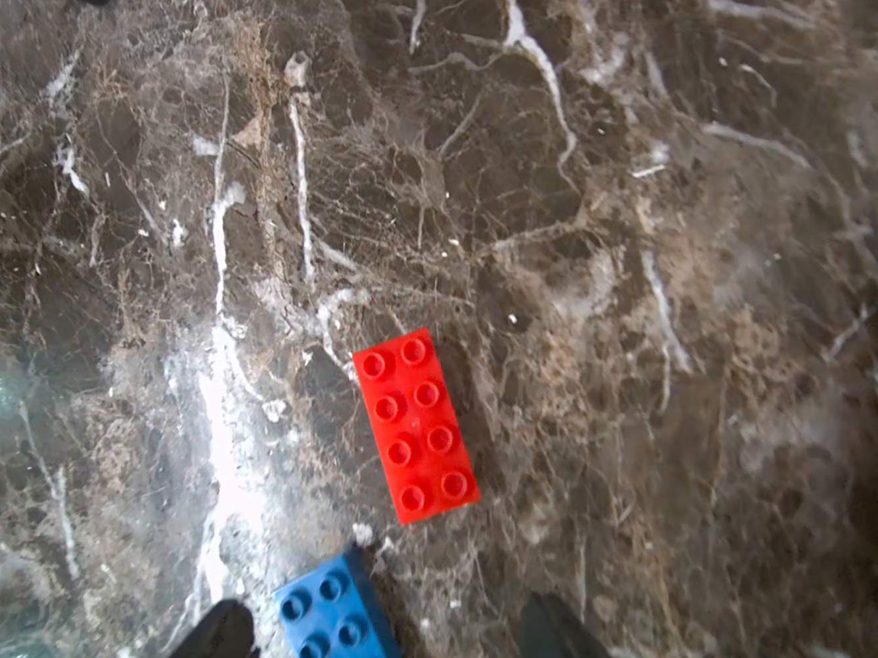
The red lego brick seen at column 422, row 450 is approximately 3.1 centimetres in width.
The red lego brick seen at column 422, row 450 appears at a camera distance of 16.6 centimetres.
